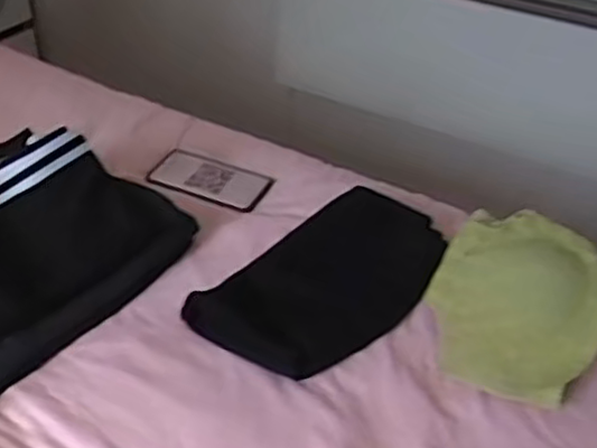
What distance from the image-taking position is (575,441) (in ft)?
2.310

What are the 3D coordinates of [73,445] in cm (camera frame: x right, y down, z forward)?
(-20.7, 20.3, 69.5)

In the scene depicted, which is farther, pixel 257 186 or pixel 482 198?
pixel 482 198

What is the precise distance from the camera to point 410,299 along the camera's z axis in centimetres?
84.8

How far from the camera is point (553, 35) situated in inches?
53.81

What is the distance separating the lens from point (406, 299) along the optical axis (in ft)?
2.786

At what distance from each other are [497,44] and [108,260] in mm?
947

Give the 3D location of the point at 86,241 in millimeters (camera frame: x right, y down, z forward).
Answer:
(-230, 19, 824)

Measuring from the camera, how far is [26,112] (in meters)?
1.114

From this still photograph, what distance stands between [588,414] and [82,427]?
0.487 meters

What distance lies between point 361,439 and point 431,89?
1115mm

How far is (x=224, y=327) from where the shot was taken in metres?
0.788

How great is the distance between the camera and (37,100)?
1124 millimetres

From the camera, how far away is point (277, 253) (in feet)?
2.872

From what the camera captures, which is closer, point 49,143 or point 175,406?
point 175,406

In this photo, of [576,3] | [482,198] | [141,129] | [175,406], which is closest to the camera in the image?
[175,406]

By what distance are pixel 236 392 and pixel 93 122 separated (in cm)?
52.3

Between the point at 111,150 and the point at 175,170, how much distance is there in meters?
0.099

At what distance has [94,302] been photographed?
0.814 m

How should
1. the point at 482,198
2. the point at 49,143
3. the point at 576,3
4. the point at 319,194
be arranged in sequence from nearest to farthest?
1. the point at 49,143
2. the point at 319,194
3. the point at 576,3
4. the point at 482,198

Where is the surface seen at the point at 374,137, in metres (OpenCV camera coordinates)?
(0.157, -0.178, 1.549)

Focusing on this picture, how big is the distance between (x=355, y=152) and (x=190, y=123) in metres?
0.570

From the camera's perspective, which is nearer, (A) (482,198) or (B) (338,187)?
(B) (338,187)
